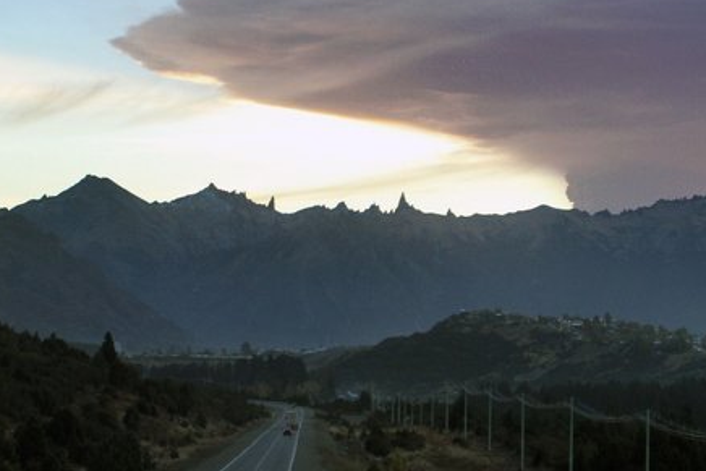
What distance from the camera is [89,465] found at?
197 feet

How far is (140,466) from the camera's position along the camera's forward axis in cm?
6632

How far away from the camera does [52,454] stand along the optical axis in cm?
5869

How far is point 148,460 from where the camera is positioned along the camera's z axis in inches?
2989

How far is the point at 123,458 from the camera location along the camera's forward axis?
206ft

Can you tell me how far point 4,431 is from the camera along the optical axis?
192ft
